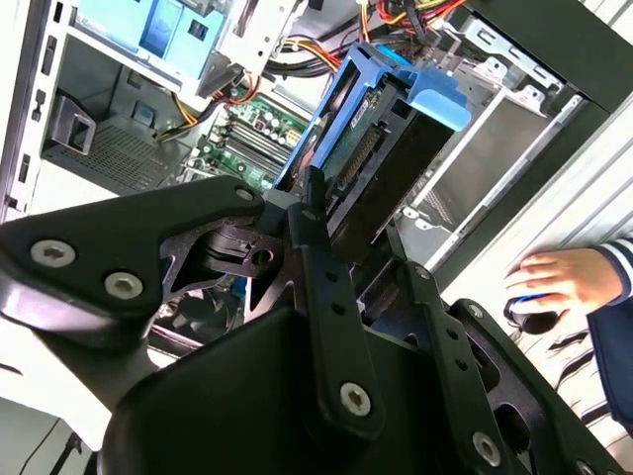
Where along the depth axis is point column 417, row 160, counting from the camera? Point column 417, row 160 sits about 12.0 centimetres away.
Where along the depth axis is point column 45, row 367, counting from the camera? Point column 45, row 367 sits about 6.5 centimetres away.
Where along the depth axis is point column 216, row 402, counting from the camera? Point column 216, row 402 sits about 6.1 centimetres away.
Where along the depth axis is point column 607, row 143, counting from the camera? Point column 607, row 143 sits about 44.7 centimetres away.
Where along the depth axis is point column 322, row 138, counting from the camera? Point column 322, row 138 sits about 16.8 centimetres away.
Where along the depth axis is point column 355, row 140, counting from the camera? Point column 355, row 140 sits about 13.6 centimetres away.
